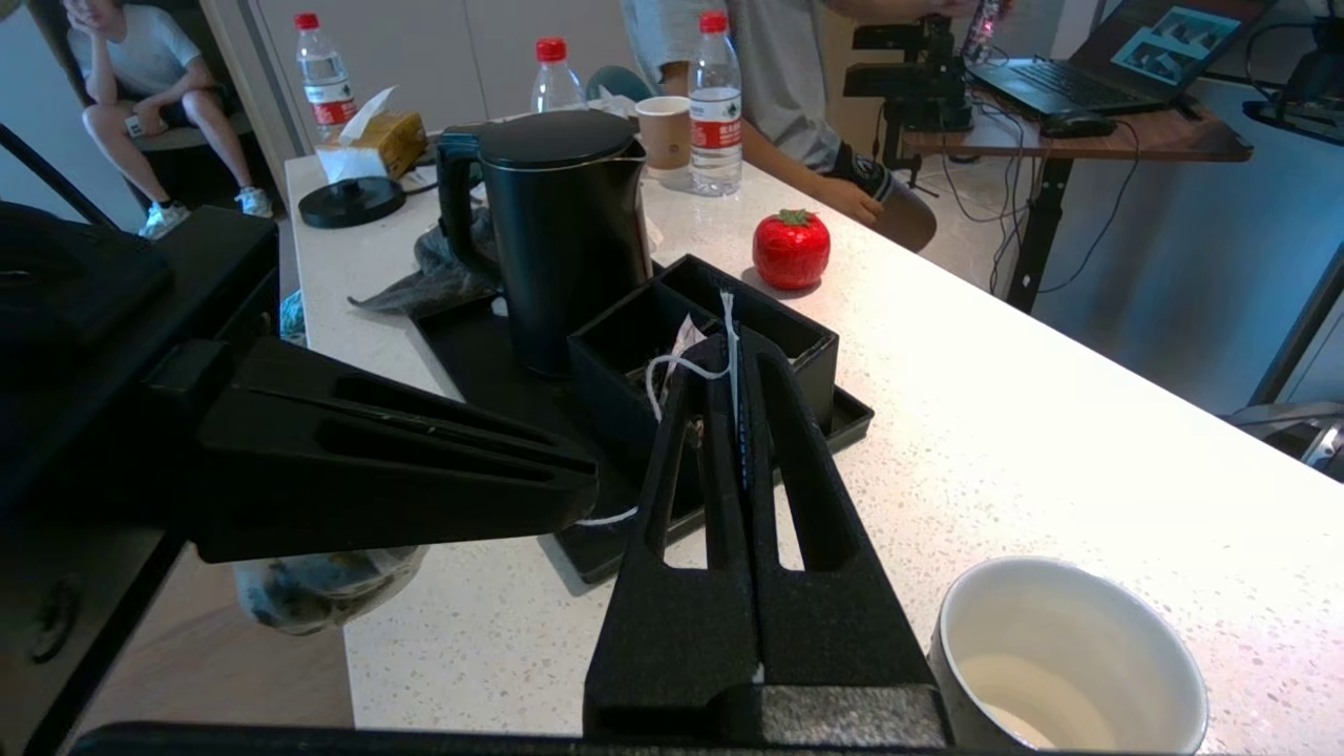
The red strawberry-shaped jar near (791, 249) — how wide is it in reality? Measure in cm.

7.2cm.

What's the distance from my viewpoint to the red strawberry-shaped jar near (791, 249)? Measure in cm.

63.4cm.

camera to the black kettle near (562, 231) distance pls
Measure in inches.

19.4in.

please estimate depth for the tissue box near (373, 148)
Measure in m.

0.921m.

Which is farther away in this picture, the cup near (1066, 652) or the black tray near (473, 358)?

The black tray.

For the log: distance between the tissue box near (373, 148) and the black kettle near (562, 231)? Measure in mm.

580mm.

